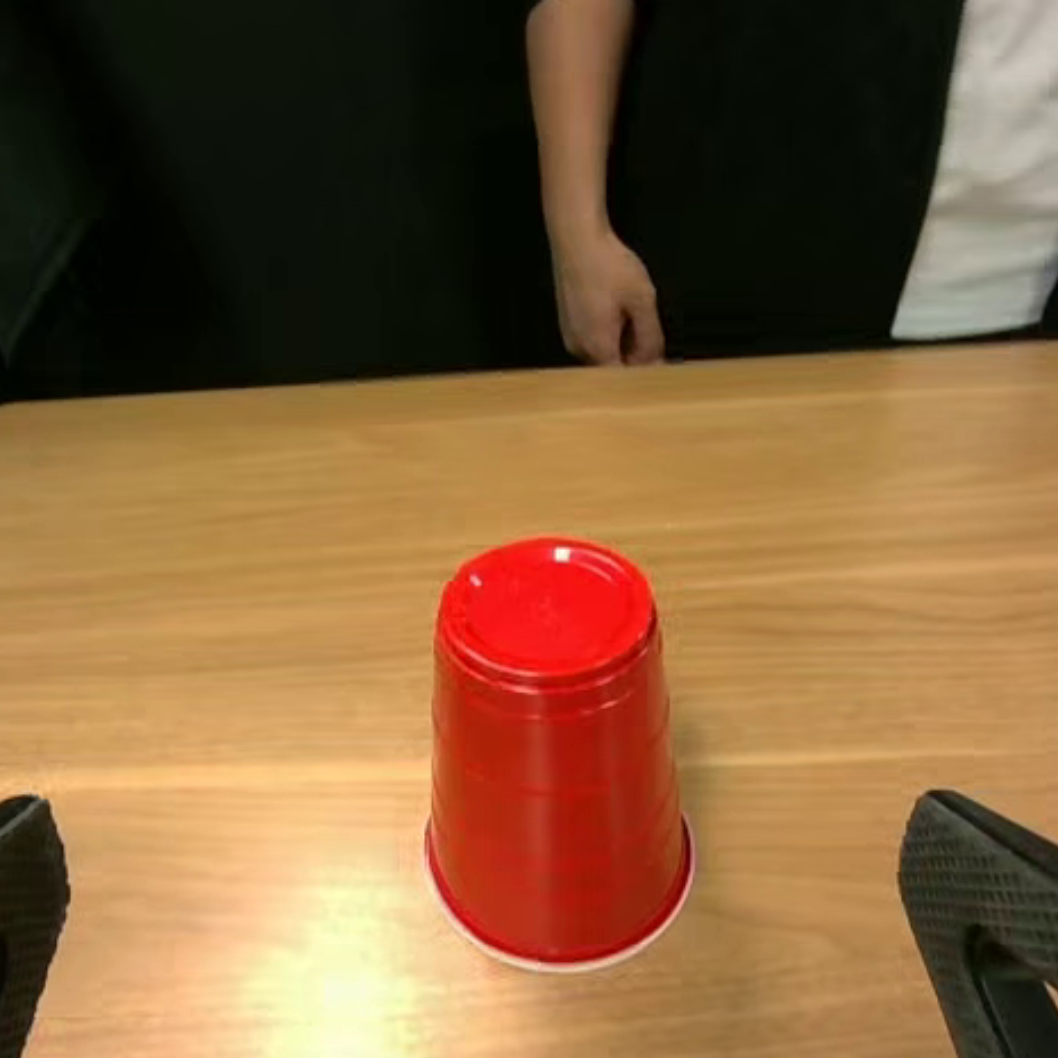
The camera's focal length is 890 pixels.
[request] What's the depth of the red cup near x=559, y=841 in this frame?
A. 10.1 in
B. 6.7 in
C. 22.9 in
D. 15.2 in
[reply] A. 10.1 in
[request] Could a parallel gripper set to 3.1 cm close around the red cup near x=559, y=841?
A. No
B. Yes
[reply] A. No
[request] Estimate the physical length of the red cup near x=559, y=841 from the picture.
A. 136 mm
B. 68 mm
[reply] A. 136 mm
